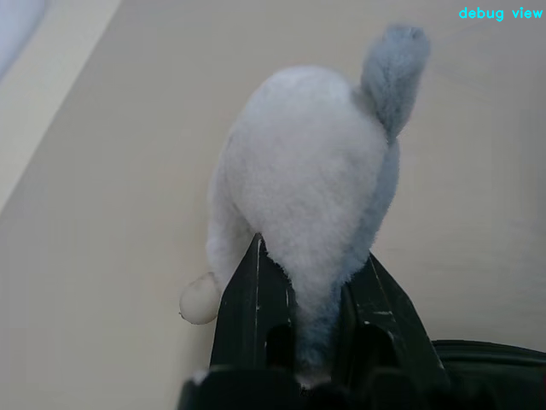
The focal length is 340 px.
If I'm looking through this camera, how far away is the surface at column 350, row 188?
~6.5 cm
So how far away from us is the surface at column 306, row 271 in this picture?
~6.6 cm
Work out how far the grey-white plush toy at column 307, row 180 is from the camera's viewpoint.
~6.9 cm
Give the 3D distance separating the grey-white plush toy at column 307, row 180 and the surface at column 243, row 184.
~2.5 cm
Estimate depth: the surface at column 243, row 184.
~8.9 cm
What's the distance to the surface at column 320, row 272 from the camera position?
~6.6 cm
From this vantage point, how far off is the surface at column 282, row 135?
~7.9 cm
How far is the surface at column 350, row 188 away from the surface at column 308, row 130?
~1.7 cm
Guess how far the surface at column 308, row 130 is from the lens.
~7.4 cm
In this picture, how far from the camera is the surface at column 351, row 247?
~6.7 cm
